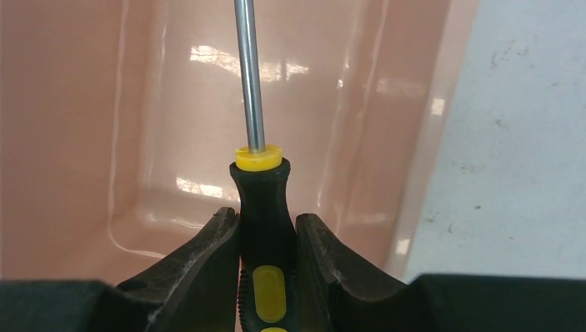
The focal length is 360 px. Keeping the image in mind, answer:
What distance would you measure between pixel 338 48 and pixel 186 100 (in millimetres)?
132

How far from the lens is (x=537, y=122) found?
30.3 cm

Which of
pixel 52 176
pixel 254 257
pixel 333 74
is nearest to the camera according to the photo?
pixel 254 257

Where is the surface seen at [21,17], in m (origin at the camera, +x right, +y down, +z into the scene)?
(-0.130, -0.071, 0.166)

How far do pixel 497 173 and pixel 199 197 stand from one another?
25.7 cm

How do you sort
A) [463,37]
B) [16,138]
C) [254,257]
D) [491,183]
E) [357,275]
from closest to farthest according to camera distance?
[357,275]
[254,257]
[463,37]
[16,138]
[491,183]

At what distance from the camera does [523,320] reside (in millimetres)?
31

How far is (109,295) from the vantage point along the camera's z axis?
0.119 feet

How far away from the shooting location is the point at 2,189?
17.3 centimetres

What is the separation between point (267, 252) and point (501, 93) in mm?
259

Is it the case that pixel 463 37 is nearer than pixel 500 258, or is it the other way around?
pixel 463 37

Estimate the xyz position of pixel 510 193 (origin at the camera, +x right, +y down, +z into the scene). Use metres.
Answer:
(0.186, 0.024, 0.316)

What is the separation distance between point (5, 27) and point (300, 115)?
20.0 cm

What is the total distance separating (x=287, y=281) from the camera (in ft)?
0.445

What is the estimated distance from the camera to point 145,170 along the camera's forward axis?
31.1 centimetres

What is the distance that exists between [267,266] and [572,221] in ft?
1.026

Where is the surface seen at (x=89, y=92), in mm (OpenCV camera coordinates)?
(-132, -48, 228)

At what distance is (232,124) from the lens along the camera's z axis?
30.4cm

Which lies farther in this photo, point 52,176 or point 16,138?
point 52,176

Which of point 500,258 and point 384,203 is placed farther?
point 500,258

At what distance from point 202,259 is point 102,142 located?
205mm

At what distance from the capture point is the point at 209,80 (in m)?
0.296

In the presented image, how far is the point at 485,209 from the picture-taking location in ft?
1.048
